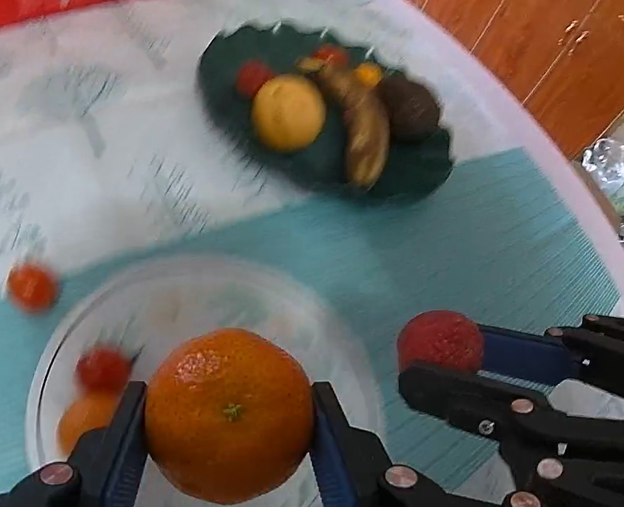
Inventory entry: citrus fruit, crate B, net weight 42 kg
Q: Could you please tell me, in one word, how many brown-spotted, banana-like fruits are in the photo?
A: One
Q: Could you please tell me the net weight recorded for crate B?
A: 42 kg
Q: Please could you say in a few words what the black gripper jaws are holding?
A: An orange citrus fruit and a reddish round fruit
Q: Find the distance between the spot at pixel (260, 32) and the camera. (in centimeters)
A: 39.6 cm
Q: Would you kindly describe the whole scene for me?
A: A table with a patterned white cover and a teal mat holds a clear round plate and a dark green leaf-shaped dish with assorted fruit. Black gripper jaws reach in from the bottom and right edges, with round fruit between them. Wooden cabinets are visible in the upper right corner.
